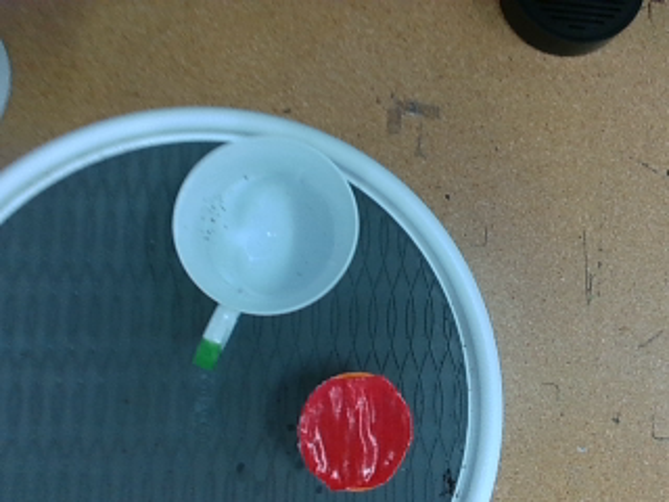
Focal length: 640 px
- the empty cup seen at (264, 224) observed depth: 324mm
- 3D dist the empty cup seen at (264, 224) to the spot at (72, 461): 147mm
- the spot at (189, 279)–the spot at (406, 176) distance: 250mm
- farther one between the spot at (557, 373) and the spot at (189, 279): the spot at (557, 373)
